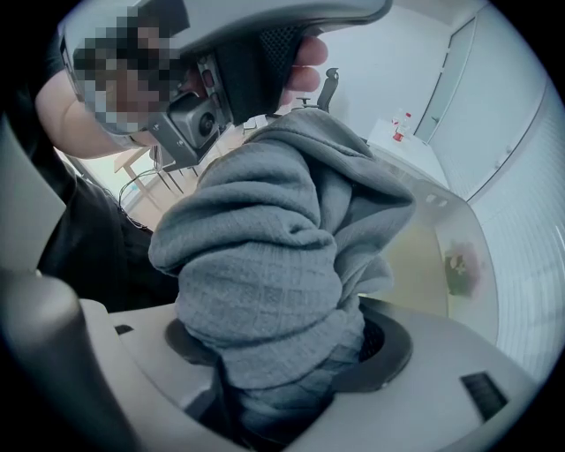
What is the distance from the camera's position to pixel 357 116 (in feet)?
5.775

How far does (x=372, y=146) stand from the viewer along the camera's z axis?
2.127ft

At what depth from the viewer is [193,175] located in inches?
65.07

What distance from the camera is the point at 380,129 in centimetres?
75.5

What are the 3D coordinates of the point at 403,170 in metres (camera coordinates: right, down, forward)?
(0.748, -0.354, 0.646)

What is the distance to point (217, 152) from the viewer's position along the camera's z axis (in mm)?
1877

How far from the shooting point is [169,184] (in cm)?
159.5

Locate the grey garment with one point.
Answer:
(264, 257)

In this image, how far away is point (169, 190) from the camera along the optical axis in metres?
1.535

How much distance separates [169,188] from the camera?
5.088ft
